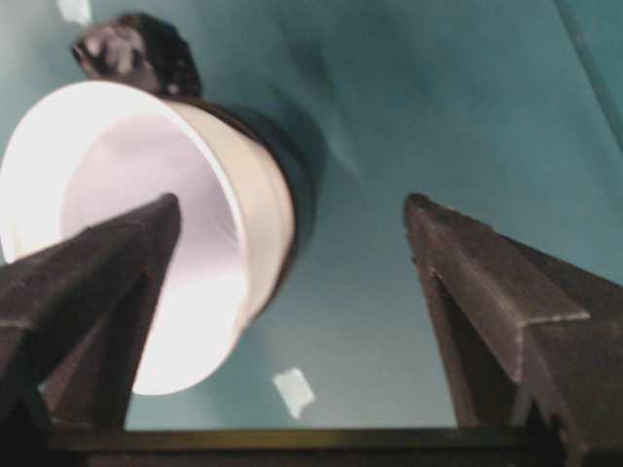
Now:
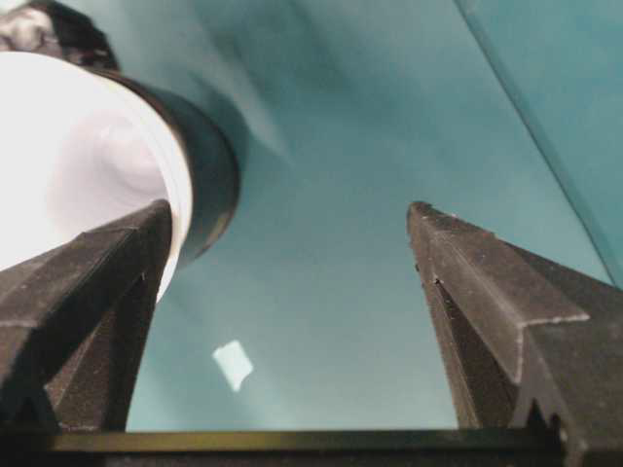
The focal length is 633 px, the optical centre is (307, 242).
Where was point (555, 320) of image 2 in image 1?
on the gripper
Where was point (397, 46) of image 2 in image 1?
[498, 71]
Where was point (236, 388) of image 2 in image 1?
[295, 414]
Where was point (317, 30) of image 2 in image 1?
[412, 47]
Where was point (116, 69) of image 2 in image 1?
[194, 82]
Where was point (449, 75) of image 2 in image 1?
[551, 107]
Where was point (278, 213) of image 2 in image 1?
[354, 240]
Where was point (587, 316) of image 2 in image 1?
on the gripper
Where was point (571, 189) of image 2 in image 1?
out of view
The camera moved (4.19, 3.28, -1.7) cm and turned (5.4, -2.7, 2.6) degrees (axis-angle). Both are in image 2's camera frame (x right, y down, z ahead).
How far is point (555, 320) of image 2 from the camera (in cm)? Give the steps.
Same point in image 1: it moves with the camera, so can't triangulate
Depth by eye ≈ 8.7 cm
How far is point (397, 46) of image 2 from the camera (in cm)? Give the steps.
Same point in image 1: (498, 71)
Lens distortion: small
With the camera's turn undone = (498, 71) rotated by (-5.4, 2.7, -2.6) degrees = (520, 123)
Parallax in x = 520 − 397 = 123 px
Pixels from centre = 520 − 307 = 213 px
Depth = (focal length × move right − pixels from centre × move ahead) / parallax = (633 × 4.19 − 213 × (-1.7)) / 123 = (2652.27 − (-362.1)) / 123 = 3014.37 / 123 = 24.5 cm
